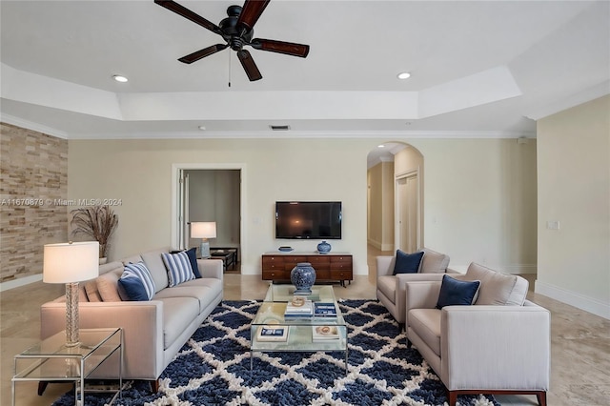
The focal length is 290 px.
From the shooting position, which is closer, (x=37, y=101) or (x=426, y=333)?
(x=426, y=333)

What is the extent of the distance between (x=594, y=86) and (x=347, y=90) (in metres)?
3.04

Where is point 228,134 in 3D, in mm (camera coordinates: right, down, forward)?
(-1442, -1281, 5477)

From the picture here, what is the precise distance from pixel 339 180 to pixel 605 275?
381 centimetres

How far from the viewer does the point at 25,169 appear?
16.0 feet

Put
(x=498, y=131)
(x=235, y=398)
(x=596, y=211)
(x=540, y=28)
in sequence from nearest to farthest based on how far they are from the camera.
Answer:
(x=235, y=398)
(x=540, y=28)
(x=596, y=211)
(x=498, y=131)

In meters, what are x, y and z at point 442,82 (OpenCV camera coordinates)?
(1.94, -1.70, 4.10)

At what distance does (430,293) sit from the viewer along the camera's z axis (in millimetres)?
2654

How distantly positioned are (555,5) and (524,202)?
4033mm

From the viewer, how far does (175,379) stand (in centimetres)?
217

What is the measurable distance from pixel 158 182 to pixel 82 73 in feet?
7.10

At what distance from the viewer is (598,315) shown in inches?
138

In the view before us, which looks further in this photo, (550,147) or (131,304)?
(550,147)

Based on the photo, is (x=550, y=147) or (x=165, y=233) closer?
(x=550, y=147)

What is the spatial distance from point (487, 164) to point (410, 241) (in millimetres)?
2242

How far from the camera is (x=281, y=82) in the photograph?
13.4ft

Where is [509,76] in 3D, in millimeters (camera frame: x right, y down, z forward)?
(2633, -1626, 3752)

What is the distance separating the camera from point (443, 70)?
3.68 meters

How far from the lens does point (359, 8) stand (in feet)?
8.39

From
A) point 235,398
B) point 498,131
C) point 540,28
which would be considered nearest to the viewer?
point 235,398

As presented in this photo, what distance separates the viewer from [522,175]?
5.56m

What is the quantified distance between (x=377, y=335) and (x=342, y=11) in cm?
306

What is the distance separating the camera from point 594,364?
2432 mm
